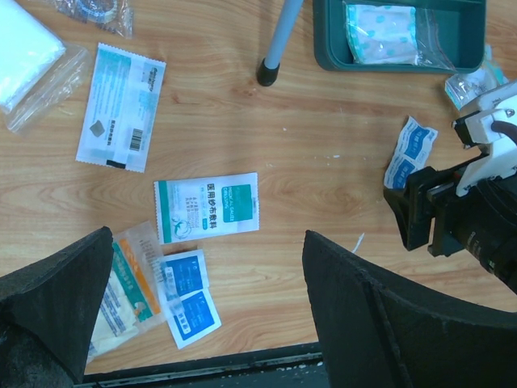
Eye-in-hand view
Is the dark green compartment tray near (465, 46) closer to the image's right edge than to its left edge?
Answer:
Yes.
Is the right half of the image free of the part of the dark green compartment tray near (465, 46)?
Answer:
No.
